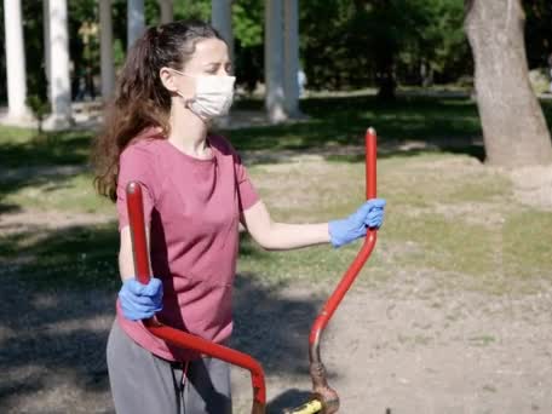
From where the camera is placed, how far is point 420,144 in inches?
693

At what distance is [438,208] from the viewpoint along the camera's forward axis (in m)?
10.9

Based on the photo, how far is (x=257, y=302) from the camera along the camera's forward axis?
726 centimetres

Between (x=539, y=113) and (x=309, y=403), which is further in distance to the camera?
(x=539, y=113)

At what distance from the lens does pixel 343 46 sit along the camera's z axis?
32909 mm

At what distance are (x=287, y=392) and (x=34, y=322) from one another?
2255 millimetres

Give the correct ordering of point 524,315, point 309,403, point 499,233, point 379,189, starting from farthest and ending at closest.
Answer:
point 379,189 → point 499,233 → point 524,315 → point 309,403

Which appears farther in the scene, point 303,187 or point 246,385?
point 303,187

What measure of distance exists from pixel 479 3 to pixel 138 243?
11.9 metres

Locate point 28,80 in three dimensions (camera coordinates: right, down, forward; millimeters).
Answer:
(-6446, -3294, 25294)

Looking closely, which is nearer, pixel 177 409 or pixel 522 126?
pixel 177 409

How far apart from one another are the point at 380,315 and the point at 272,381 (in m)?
1.56

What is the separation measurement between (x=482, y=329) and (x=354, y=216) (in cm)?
347

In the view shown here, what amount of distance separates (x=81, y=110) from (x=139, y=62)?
90.6 feet

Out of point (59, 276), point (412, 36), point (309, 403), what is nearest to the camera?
point (309, 403)

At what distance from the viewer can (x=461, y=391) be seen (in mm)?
5268

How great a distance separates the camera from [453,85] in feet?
162

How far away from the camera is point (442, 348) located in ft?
19.9

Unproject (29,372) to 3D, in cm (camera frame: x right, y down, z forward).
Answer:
(-143, 96, 565)

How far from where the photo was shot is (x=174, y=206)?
2.84 metres

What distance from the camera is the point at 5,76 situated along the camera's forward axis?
128ft

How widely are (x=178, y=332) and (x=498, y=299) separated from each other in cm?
507

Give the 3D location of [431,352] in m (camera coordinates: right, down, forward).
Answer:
(0.96, 0.90, 5.98)
